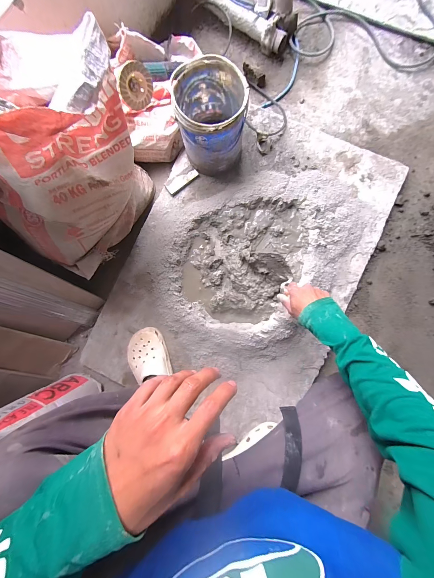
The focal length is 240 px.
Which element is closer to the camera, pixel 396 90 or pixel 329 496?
pixel 329 496

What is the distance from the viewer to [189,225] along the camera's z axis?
2.214ft

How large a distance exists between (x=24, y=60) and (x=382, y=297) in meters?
0.942

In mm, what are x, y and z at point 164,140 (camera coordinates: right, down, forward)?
(-148, -417, 668)

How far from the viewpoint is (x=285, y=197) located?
66.9 centimetres

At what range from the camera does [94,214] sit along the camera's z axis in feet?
1.706

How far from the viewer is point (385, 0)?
2.429 ft

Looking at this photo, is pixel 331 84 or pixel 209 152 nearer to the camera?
pixel 209 152

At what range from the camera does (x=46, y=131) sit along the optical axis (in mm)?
329

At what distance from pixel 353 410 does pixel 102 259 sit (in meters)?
0.653

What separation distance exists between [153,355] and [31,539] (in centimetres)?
46.7

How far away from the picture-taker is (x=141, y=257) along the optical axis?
71.3 centimetres

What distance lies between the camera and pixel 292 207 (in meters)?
0.696

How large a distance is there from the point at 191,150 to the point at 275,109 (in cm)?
33.5

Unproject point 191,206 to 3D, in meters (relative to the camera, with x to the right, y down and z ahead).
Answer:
(-0.074, -0.242, 0.701)

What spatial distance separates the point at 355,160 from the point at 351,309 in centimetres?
44.1

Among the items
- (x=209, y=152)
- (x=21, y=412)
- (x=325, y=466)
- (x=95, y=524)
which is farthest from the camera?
(x=209, y=152)

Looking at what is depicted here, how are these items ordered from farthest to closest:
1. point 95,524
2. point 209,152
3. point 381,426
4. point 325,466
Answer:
point 209,152
point 325,466
point 381,426
point 95,524

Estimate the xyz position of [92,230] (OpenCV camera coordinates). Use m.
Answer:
(-0.281, -0.132, 0.537)

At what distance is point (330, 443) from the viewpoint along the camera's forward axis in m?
0.414

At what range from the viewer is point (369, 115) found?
0.736m

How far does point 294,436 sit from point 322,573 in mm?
222

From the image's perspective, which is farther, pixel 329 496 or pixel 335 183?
pixel 335 183
